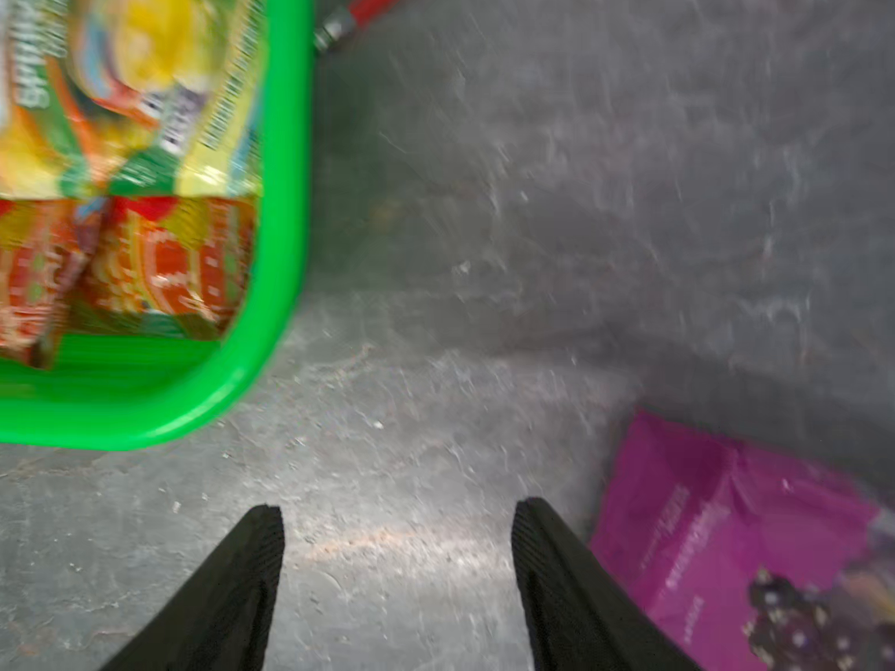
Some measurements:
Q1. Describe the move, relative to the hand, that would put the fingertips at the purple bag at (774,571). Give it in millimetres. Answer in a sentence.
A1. 130 mm right, 47 mm down and 22 mm forward to get there.

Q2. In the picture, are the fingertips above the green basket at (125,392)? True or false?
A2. False.

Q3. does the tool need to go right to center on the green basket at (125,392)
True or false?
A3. False

